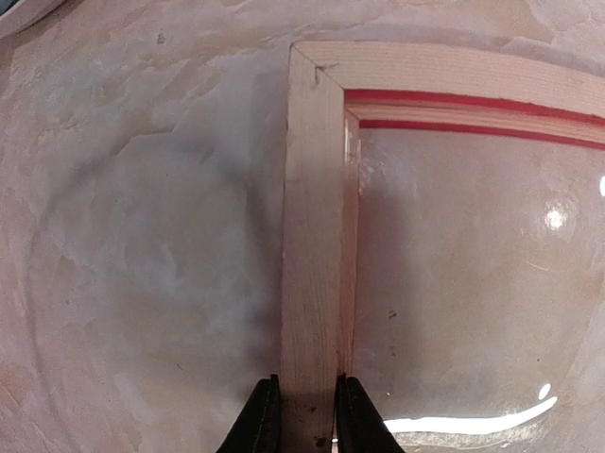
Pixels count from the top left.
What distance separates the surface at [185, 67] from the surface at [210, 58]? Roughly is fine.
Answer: 1 centimetre.
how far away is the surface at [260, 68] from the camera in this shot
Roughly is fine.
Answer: 10 centimetres.
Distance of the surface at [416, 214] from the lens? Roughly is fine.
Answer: 10 centimetres.
